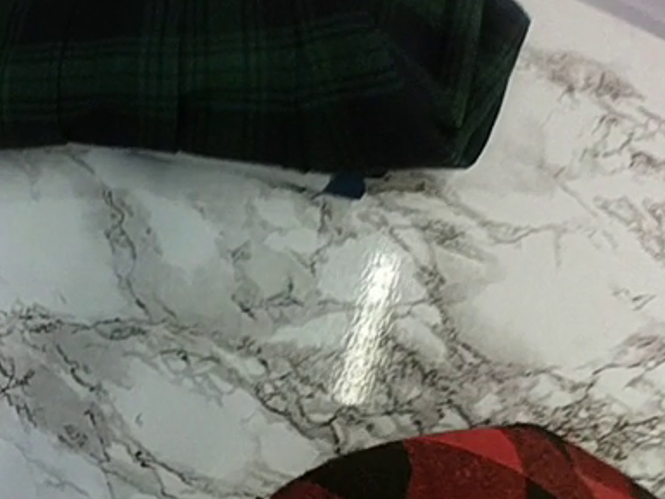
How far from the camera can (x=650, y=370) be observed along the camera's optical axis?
0.33 metres

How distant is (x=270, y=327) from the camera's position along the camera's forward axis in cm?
29.7

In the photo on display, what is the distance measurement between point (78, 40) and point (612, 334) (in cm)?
33.7

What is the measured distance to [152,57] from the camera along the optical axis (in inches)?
9.57

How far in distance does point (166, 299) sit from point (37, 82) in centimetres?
12.8

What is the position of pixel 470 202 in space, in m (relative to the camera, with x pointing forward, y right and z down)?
(0.331, 0.080, -0.026)

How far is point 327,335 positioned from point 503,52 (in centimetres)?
19.7

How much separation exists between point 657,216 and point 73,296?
36.4 cm

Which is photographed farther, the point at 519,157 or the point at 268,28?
the point at 519,157

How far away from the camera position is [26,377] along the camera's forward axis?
0.27 m

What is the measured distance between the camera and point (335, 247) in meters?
0.31

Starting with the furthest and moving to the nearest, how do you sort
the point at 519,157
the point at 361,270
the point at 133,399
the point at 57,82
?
the point at 519,157 > the point at 361,270 > the point at 133,399 > the point at 57,82

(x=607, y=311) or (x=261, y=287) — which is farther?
(x=607, y=311)

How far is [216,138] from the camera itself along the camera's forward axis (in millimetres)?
264

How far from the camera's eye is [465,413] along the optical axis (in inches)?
11.94

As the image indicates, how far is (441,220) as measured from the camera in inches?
12.81

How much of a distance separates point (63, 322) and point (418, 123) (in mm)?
205

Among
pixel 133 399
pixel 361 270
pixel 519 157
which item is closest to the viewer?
pixel 133 399

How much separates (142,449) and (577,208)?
28.7cm

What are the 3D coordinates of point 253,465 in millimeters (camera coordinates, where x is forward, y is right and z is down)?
(280, -38, 110)

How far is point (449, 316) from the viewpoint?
0.31 m

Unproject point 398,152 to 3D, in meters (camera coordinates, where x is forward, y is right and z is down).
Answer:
(0.275, 0.032, -0.046)

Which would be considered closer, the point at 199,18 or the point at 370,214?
the point at 199,18
